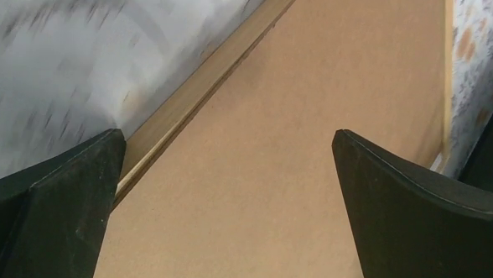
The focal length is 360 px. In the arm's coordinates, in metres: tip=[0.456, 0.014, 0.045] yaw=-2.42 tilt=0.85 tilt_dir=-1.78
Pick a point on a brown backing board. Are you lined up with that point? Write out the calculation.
Brown backing board: pixel (230, 217)
Spot straight below the gripper: (195, 113)
Gap right in the image ≈ 0.023 m
Gap up in the image ≈ -0.077 m
Image right, in the arm's axes = (cos(yaw), sin(yaw)) = (cos(-2.42), sin(-2.42)) = (-0.751, -0.661)
Image up, in the arm's axes = (-sin(yaw), cos(yaw)) = (0.661, -0.751)
Move = gap right × image right + gap up × image up = 0.023 × (-0.751, -0.661) + (-0.077) × (0.661, -0.751) = (-0.068, 0.043) m
Goal = tip + move = (0.456, 0.014) + (-0.068, 0.043) = (0.388, 0.057) m
Distance to move = √((-0.068)² + 0.043²) = 0.080 m
Lined up (within 0.02 m)? 0.080 ≥ 0.02, so no
